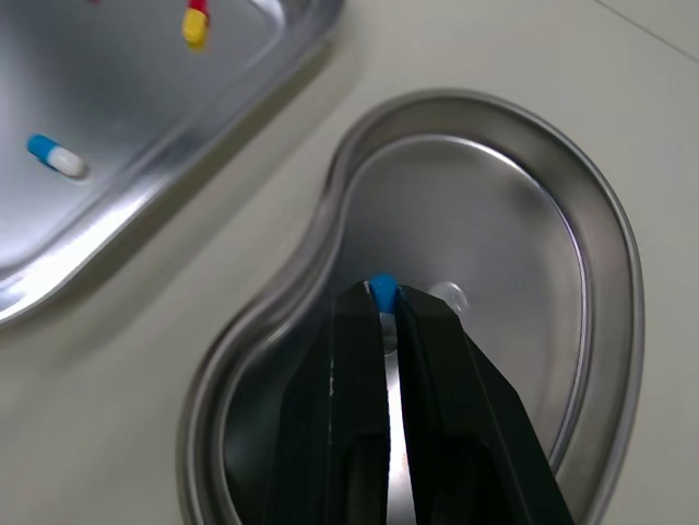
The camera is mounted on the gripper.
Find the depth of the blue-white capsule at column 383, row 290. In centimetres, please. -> 10.0 cm.
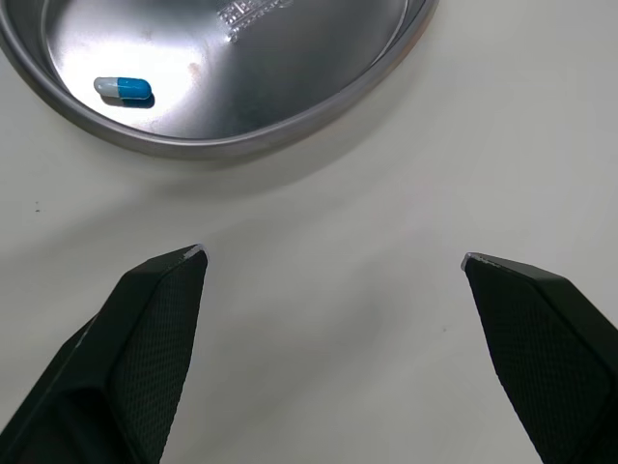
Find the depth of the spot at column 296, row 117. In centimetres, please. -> 14.1 cm.
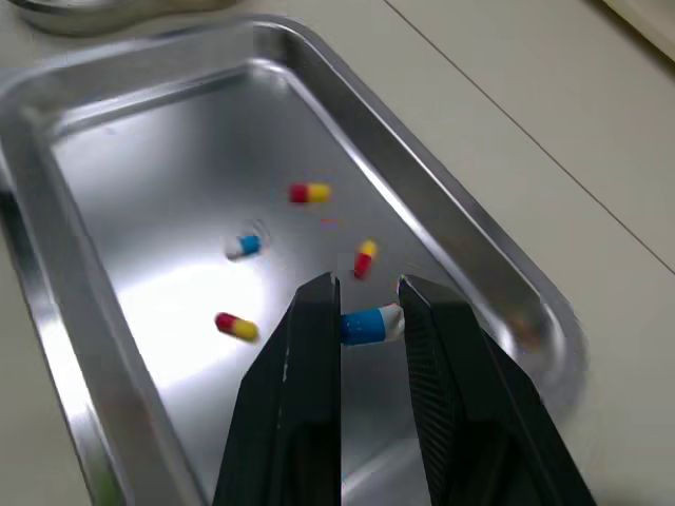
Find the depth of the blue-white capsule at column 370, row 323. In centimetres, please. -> 9.5 cm.
